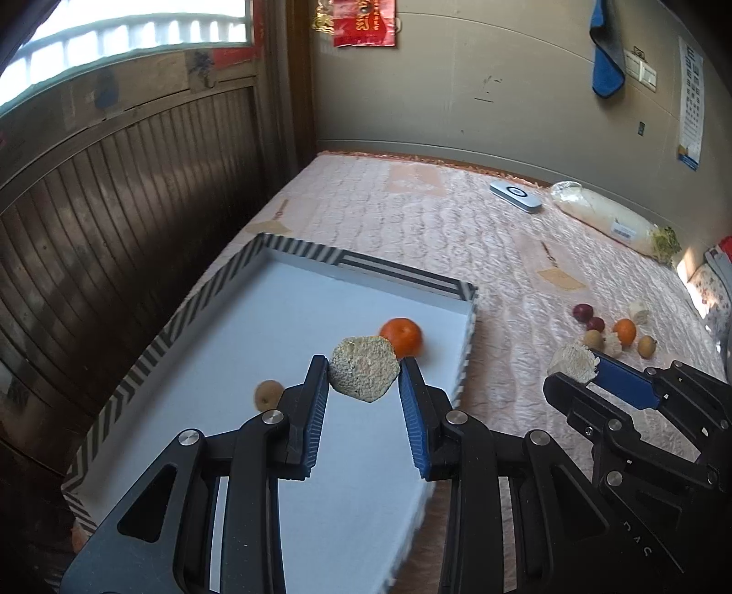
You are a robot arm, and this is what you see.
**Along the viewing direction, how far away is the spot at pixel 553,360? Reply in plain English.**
It's about 5 in away.

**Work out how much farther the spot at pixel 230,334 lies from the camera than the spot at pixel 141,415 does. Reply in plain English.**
3 in more distance.

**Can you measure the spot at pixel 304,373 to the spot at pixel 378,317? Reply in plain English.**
Approximately 3 in.

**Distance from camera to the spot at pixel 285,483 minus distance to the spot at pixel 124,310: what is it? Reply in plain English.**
Depth difference is -5 in.

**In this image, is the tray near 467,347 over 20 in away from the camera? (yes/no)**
No

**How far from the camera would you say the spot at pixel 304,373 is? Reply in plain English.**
8 in or so.

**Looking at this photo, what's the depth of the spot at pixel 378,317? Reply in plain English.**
About 10 in from the camera.

